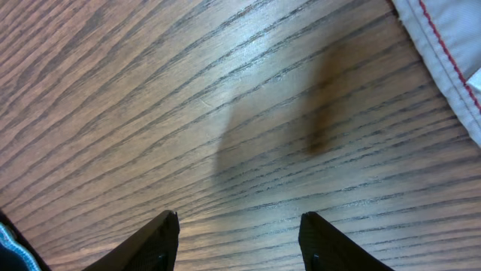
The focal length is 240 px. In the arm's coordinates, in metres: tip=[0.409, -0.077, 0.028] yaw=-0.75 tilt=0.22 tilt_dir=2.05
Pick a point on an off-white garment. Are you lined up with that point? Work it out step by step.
Off-white garment: pixel (441, 22)
Spot straight below the gripper: (252, 178)
Error right in the image: about 0.065 m
Error up in the image: about 0.073 m
Image right, in the arm's axes = (cos(yaw), sin(yaw)) = (cos(-0.75), sin(-0.75)) = (0.732, -0.682)
Image up, in the arm's axes = (-sin(yaw), cos(yaw)) = (0.682, 0.732)
Move = error right * image right + error up * image up = 0.065 * (0.732, -0.682) + 0.073 * (0.682, 0.732) = (0.097, 0.009) m
Goal = tip + move = (0.409, -0.077) + (0.097, 0.009) = (0.506, -0.068) m
Length of the move = sqrt(0.097^2 + 0.009^2) = 0.097 m
Lined up (within 0.02 m)? 0.097 >= 0.02, so no
